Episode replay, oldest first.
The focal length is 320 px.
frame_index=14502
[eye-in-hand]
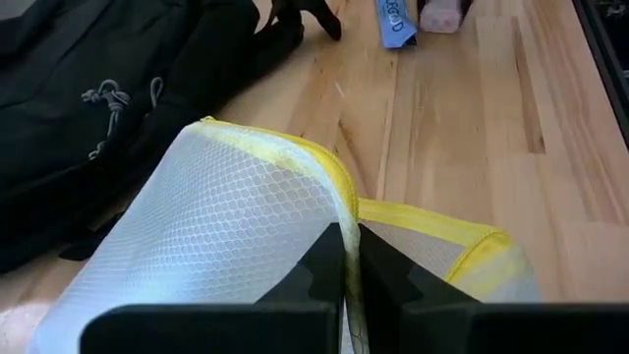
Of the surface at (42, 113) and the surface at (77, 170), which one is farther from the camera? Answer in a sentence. Given the surface at (77, 170) and the surface at (42, 113), the farther one from the lens is the surface at (42, 113).
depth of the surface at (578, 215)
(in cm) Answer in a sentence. The surface at (578, 215) is at a depth of 24 cm.
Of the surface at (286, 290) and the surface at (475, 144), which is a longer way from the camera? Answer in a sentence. Of the surface at (286, 290) and the surface at (475, 144), the one with the larger depth is the surface at (475, 144).
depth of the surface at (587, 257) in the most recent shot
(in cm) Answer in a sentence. Measured from the camera, the surface at (587, 257) in the most recent shot is 22 cm away.
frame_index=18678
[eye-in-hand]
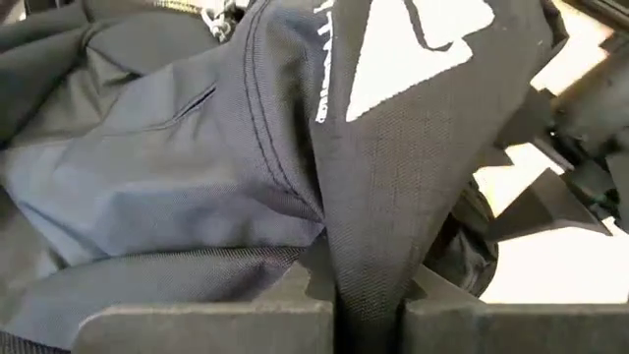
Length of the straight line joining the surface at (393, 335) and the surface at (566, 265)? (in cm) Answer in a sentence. The distance of the surface at (393, 335) from the surface at (566, 265) is about 45 cm.
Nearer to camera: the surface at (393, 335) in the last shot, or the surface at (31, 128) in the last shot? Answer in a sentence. Of the surface at (393, 335) in the last shot and the surface at (31, 128) in the last shot, the camera is closer to the surface at (393, 335) in the last shot.
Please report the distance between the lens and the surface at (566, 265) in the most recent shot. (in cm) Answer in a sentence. The surface at (566, 265) in the most recent shot appears at a camera distance of 39 cm.
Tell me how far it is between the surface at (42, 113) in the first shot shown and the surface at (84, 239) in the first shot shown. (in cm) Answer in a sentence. Measured point to point, the surface at (42, 113) in the first shot shown and the surface at (84, 239) in the first shot shown are 15 cm apart.
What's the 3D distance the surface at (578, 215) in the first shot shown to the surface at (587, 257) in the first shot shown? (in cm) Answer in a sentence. The straight-line distance between the surface at (578, 215) in the first shot shown and the surface at (587, 257) in the first shot shown is 3 cm.
